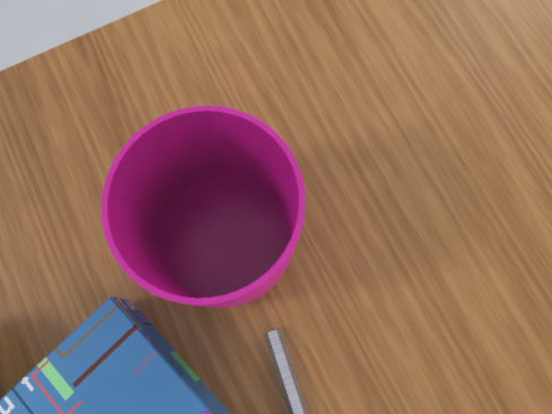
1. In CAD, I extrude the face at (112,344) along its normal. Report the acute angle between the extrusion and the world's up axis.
Around 0°
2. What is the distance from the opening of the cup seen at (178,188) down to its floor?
Around 8.7 cm
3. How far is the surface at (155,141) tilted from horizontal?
Around 89°
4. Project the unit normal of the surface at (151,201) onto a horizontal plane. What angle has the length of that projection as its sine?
Around 88°
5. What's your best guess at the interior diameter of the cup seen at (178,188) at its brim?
Around 7.4 cm
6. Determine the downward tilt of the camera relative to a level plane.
Around 77°
